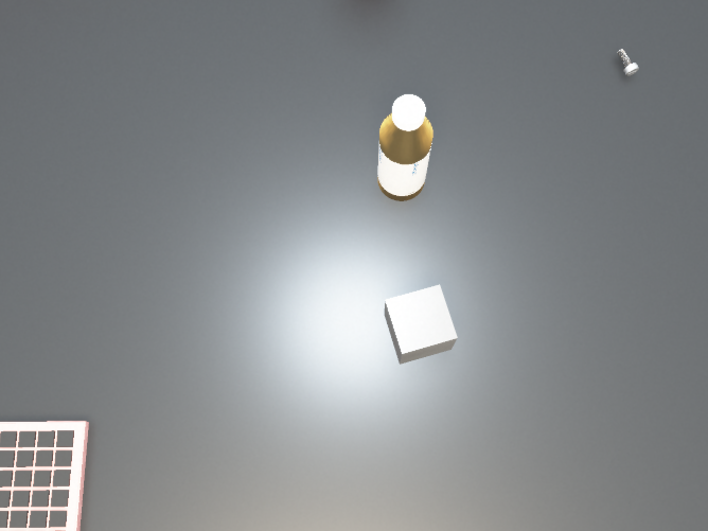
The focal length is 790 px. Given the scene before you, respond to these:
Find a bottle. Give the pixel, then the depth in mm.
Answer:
[404, 149], 752 mm

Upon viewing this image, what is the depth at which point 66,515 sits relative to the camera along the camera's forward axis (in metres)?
0.751

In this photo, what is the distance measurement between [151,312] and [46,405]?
14.1 centimetres

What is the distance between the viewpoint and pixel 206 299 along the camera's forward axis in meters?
0.832

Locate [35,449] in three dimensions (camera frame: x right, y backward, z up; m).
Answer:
(-0.315, -0.773, -0.182)

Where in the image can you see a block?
[420,324]

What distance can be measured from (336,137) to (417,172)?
0.432ft

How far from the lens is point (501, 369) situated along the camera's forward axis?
0.806m

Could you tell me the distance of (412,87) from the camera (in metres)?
0.905

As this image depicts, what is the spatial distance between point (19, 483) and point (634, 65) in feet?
2.583

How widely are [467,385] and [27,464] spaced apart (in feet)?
1.458

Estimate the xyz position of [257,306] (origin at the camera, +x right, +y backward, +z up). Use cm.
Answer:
(-10.2, -82.9, -4.4)

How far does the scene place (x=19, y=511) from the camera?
0.752 metres

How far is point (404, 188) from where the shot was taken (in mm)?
828

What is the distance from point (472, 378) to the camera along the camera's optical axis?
31.62 inches

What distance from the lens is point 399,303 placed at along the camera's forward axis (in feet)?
2.527
